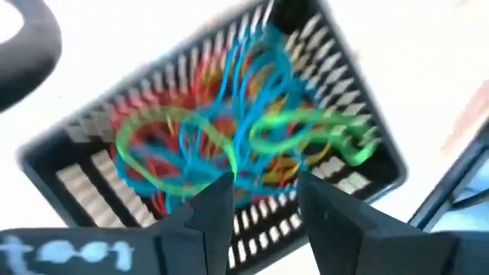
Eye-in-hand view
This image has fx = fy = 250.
Query: How far do I shift left or right to line up with the bin at <229, 144>? Use a full sentence.
Result: The horizontal offset in the image from the tool tip to the bin at <229, 144> is 2.0 centimetres to the left.
Query: Distance from the jaw tips to the bin at <229, 144> along the approach axis? Use a full sentence.
Result: Along where the gripper points, the separation between its tips and the bin at <229, 144> is 3.9 centimetres.
